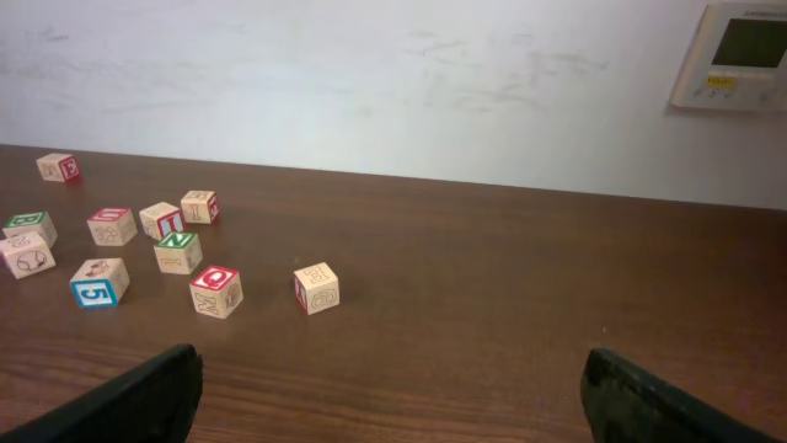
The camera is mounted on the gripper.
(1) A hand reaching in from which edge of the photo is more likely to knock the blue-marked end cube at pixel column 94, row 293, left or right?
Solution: left
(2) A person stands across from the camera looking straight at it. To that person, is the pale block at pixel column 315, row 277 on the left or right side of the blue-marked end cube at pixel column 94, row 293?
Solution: left
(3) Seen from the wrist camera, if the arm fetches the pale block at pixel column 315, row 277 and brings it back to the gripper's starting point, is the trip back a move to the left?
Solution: no
